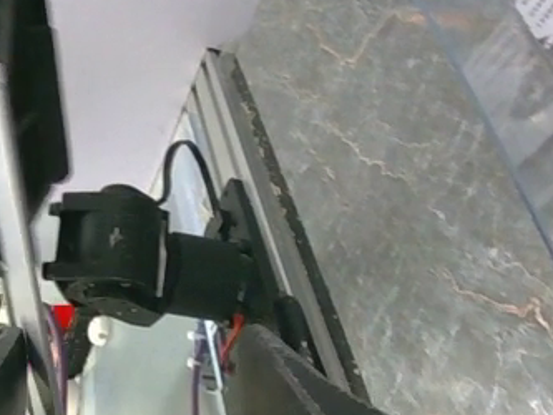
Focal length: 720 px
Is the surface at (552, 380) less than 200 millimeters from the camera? no
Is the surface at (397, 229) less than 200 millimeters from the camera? no
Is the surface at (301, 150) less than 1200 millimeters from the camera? yes
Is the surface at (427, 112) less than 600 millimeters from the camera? yes
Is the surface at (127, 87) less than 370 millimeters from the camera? no
